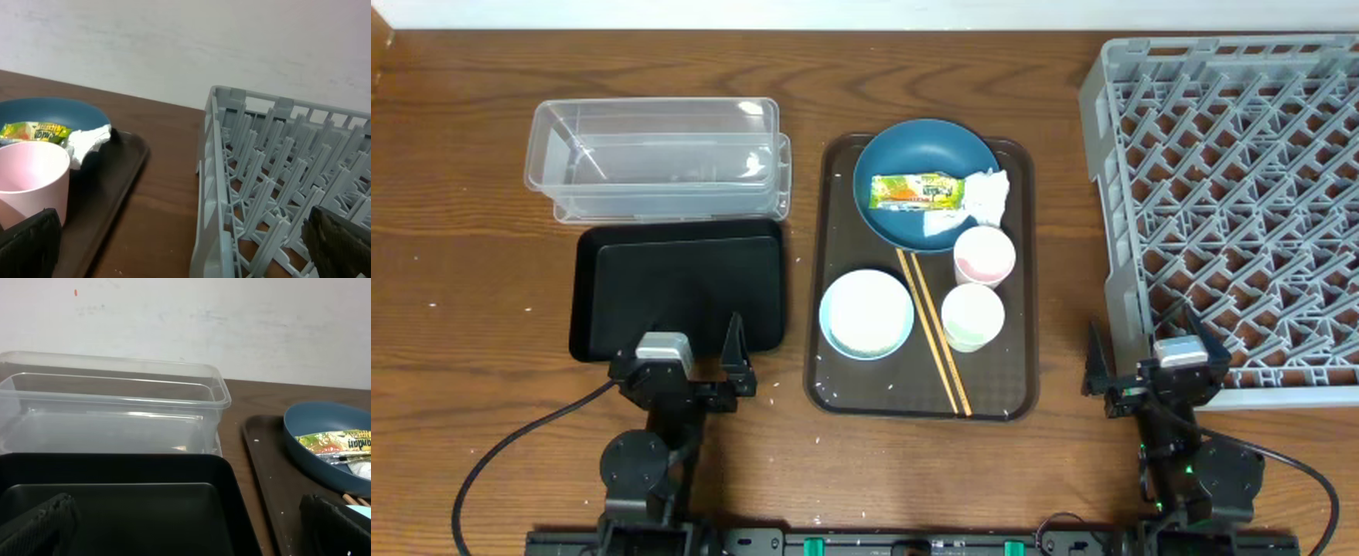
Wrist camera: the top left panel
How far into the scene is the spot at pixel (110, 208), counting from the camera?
Roughly 31.0 cm.
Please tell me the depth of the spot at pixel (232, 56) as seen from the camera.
Roughly 54.8 cm from the viewpoint.
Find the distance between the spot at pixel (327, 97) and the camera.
It's roughly 56.8 cm from the lens.
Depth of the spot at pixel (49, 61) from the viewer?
60.1 cm or so.
